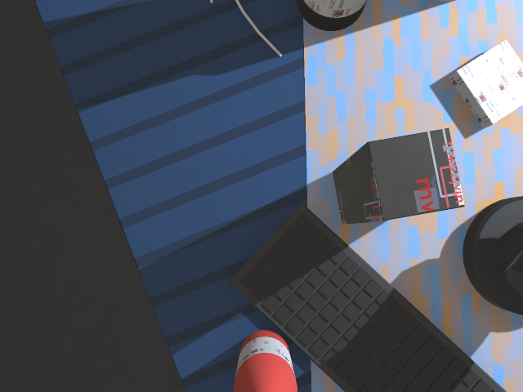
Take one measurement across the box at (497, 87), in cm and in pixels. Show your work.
Actual size ≈ 7.7 cm
Opposite edges: (477, 57), (513, 111)
Size in the image = √((513 - 477)² + (111 - 57)²) = 65 px
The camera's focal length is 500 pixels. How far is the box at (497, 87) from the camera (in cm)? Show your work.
Depth = focal length × actual size / size in the image = 500 × 7.7 / 65 = 59.2 cm
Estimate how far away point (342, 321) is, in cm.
59.5
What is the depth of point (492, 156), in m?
0.62
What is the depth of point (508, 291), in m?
0.58
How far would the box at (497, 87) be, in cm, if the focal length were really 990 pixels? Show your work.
Depth = focal length × actual size / size in the image = 990 × 7.7 / 65 = 117.3 cm
